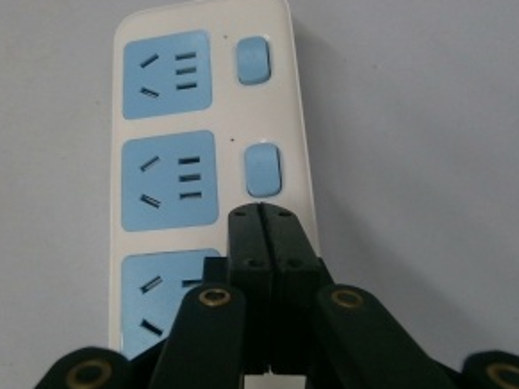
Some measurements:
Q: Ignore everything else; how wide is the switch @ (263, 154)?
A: 1.1 centimeters
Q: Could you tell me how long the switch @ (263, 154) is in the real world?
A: 1.8 centimeters
